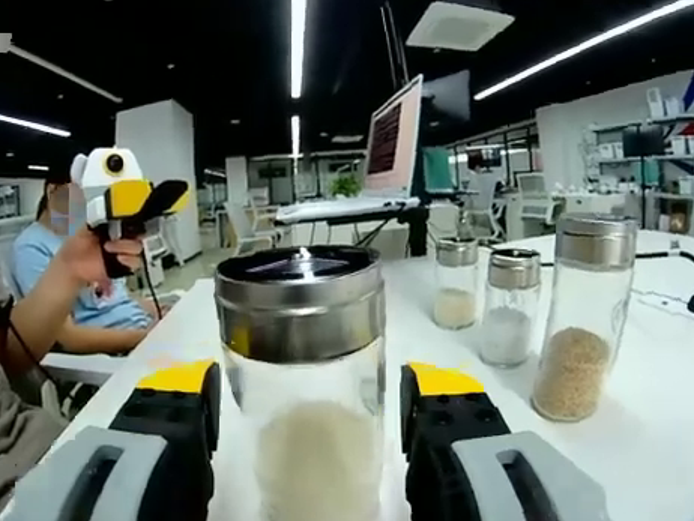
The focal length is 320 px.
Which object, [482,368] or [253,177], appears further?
[253,177]

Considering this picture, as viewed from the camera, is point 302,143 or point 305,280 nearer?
point 305,280

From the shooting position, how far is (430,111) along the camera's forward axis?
175.0 cm

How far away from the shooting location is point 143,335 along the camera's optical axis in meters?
0.690

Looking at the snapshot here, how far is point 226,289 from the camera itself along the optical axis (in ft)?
0.279

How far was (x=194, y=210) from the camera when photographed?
4.892m

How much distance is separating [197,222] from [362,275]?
560.5 centimetres

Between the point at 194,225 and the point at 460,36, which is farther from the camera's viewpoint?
the point at 194,225

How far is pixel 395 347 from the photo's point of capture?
0.947 feet

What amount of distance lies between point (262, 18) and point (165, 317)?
3.265 metres

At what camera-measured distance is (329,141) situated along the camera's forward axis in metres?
5.276

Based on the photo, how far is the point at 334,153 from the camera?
5.328 meters

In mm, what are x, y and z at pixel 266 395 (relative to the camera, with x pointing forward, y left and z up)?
(86, 23, -41)

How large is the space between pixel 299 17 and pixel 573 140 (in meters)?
4.355

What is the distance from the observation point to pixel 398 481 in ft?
0.439

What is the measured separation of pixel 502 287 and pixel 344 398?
0.177 m

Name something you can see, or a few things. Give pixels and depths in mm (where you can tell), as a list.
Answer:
- clear glass seasoning bottle (301,419)
- monitor (394,141): 662 mm

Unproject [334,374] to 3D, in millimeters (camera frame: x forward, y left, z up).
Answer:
(85, 3, -32)
